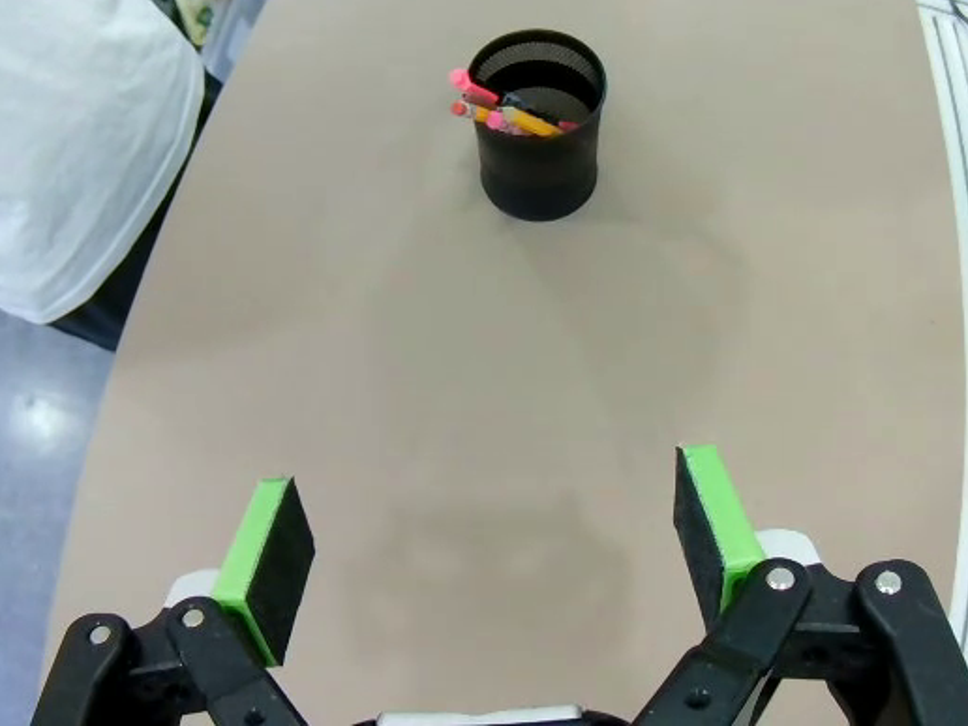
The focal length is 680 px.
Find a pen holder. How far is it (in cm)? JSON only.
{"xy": [537, 181], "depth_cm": 41.5}
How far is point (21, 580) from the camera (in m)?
1.33
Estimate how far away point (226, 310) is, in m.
0.46
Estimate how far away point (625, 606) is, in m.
0.36
